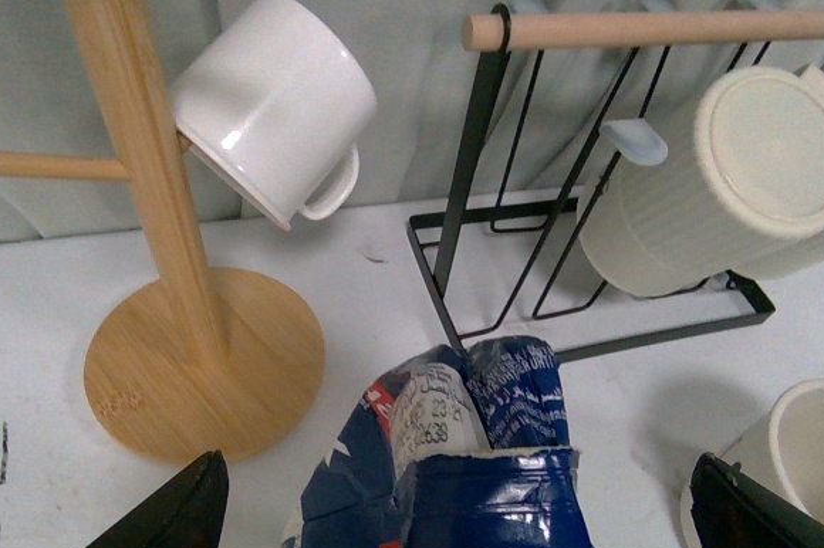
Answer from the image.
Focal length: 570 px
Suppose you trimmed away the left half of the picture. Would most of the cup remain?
No
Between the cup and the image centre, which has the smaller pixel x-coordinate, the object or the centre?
The object
